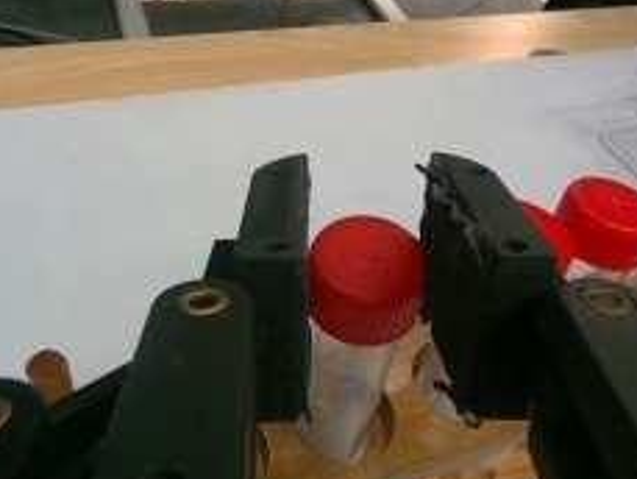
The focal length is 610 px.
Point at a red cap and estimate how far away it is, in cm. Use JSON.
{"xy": [365, 265], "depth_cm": 9.3}
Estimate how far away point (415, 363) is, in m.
0.147
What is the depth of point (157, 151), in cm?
32.0
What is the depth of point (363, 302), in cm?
8.8
